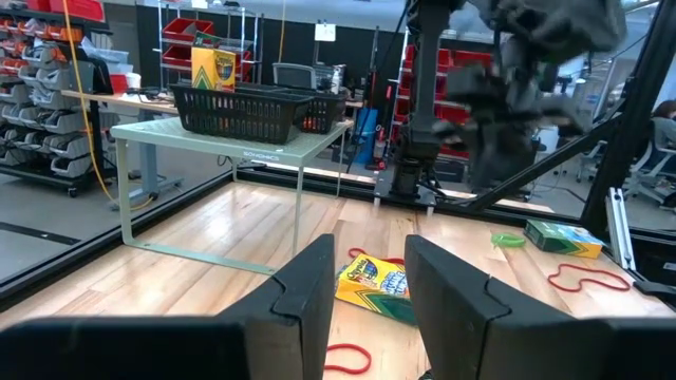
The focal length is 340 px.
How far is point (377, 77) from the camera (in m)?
3.766
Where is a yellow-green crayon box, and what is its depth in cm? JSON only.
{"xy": [372, 286], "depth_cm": 37.5}
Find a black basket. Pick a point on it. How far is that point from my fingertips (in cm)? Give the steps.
Where the fingertips would meet: at (372, 252), depth: about 11.0 cm
Black basket: at (255, 115), depth: about 38.9 cm
Ahead = object depth - fingertip depth = 38.9 - 11.0 = 27.9 cm
Right of the fingertips: about -10.8 cm
Down from the fingertips: about -10.7 cm
Straight-line distance = sqrt(ahead^2 + right^2 + down^2) = sqrt(27.9^2 + (-10.8)^2 + (-10.7)^2) = 31.8 cm
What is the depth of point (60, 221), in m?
2.068
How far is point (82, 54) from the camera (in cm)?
206.2
